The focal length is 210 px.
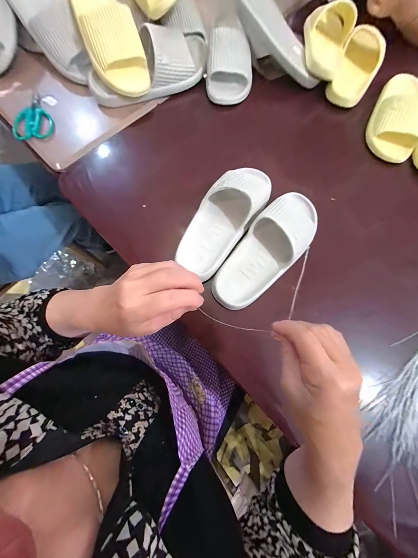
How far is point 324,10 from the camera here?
1.642 ft

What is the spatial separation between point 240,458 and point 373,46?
148.2 centimetres

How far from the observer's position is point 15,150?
57.29 inches

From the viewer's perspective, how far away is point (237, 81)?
20.04 inches

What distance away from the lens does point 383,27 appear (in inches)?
20.70

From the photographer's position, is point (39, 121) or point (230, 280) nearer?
point (230, 280)

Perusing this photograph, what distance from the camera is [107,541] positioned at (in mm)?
133

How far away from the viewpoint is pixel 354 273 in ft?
1.692

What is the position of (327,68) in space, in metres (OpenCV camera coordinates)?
(0.273, -0.485, 0.489)

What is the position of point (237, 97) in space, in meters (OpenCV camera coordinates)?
(0.069, -0.441, 0.518)

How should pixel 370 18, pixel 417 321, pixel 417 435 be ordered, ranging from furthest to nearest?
1. pixel 370 18
2. pixel 417 321
3. pixel 417 435

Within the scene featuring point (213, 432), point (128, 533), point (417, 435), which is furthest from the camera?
point (213, 432)

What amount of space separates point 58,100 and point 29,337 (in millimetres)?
564

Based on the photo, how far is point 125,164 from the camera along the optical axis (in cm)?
57.3

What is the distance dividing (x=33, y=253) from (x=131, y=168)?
1.572 feet

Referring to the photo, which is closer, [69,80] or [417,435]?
[417,435]

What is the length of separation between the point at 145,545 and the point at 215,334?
0.447 m

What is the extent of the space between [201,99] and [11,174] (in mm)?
712

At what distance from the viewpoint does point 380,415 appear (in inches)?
13.97

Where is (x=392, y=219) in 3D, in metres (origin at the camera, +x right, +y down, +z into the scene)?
(0.418, -0.135, 0.484)

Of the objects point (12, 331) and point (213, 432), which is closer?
point (12, 331)

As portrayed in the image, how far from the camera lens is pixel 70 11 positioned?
1.481ft

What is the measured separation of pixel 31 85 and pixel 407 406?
3.403 ft
